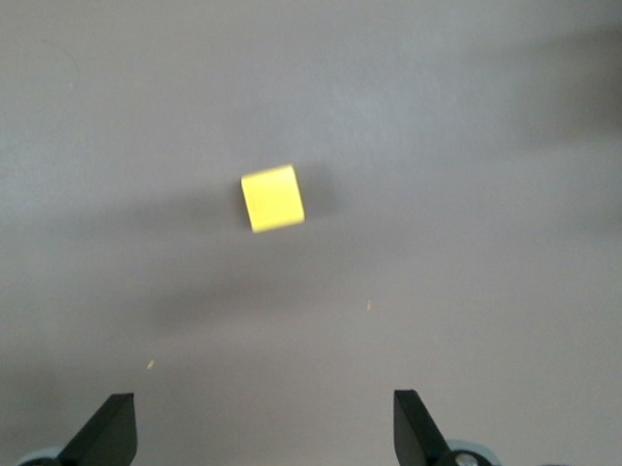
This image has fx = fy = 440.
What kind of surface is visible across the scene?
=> The scene shows a plain, smooth grey surface with soft shadows and a few tiny specks.
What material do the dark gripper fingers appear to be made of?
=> Black plastic or coated metal
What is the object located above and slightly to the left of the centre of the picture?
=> A yellow block
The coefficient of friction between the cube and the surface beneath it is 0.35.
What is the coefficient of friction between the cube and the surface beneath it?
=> The coefficient of friction between the cube and the surface is 0.35.
How much distance separates the camera from the spot at (92,85)? (Unit: centimeters) Tell me briefly.
=> Close to 42.3 centimeters.
